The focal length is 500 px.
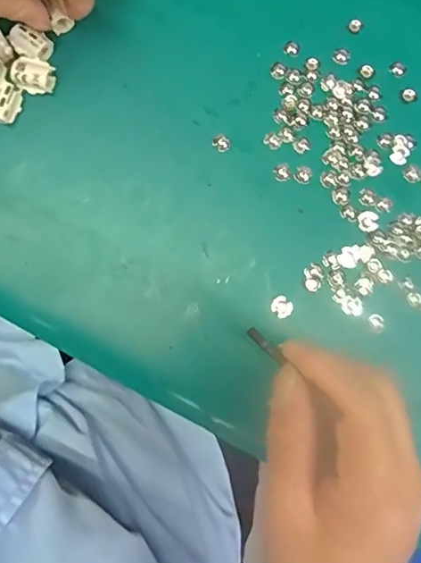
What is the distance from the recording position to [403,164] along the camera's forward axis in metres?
0.286

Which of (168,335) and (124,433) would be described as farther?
(124,433)

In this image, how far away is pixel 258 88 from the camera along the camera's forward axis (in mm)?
290

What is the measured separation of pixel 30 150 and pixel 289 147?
0.152 m

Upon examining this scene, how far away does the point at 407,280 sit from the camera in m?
0.282

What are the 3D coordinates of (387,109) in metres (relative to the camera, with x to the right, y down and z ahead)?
(0.107, -0.103, 0.288)

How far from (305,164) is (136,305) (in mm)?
125

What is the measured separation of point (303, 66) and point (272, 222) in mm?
99

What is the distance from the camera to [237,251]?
11.11 inches

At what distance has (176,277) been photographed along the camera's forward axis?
11.07 inches

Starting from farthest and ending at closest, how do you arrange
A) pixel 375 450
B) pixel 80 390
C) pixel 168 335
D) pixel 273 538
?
pixel 80 390 → pixel 168 335 → pixel 273 538 → pixel 375 450

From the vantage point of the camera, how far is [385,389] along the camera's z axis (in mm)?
209

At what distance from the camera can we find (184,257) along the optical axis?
0.282 metres

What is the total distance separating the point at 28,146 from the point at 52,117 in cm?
2.2

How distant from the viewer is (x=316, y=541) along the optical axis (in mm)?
209

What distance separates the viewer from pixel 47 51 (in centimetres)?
28.5

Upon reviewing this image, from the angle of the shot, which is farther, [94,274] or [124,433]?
[124,433]

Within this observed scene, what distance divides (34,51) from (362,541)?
28.8 cm

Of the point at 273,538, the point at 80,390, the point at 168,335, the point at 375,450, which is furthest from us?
the point at 80,390

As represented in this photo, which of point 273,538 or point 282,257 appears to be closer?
point 273,538

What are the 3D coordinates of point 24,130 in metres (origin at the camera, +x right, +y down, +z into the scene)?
(-0.109, -0.089, 0.288)

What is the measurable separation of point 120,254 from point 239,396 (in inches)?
3.96

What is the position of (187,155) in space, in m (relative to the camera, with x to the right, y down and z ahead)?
(-0.013, -0.075, 0.289)
